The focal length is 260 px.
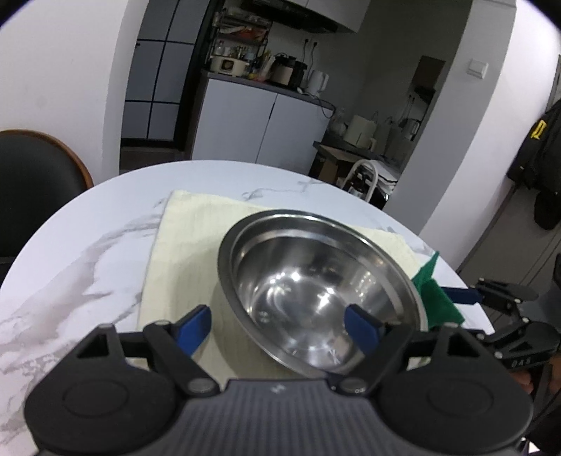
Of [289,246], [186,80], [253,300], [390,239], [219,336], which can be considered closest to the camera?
[219,336]

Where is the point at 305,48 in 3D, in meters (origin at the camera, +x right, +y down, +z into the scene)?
(0.248, -1.780, 1.806)

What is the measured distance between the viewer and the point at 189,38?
1463mm

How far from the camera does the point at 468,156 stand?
0.83m

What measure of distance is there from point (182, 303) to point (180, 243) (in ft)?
0.21

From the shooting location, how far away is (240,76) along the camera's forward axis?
147.9cm

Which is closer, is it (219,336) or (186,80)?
(219,336)

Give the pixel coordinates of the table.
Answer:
(87, 263)

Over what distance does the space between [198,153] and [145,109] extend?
72.4 centimetres

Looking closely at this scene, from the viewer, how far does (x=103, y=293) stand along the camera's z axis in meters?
0.15

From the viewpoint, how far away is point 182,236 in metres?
0.22

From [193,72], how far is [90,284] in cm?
219.1

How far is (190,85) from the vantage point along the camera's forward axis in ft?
5.75

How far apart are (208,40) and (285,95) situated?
808 mm

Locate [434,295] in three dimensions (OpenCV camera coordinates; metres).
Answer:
(0.151, 0.046, 0.214)

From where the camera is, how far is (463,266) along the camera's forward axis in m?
1.58

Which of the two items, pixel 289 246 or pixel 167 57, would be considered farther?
pixel 167 57

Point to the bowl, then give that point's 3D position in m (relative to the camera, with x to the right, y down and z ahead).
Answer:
(315,291), at (0.031, 0.035, 0.206)

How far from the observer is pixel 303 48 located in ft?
5.89
